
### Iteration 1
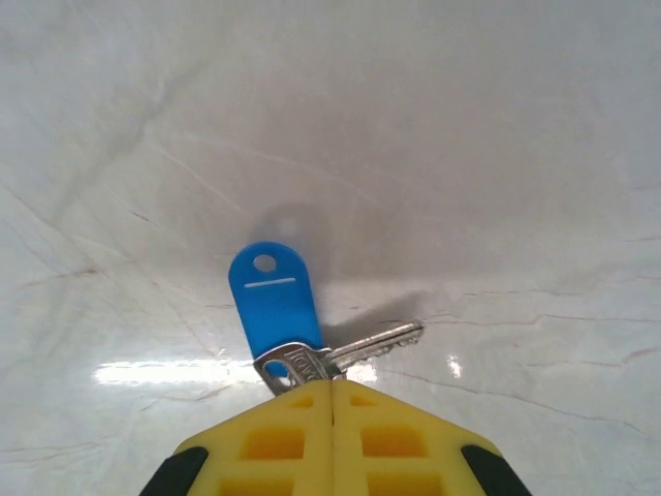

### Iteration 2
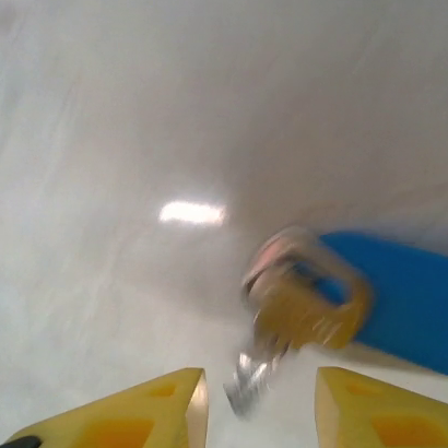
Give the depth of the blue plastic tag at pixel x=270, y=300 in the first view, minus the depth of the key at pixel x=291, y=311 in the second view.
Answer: 0.028 m
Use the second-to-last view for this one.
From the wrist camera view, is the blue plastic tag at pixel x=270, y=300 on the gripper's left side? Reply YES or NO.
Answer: YES
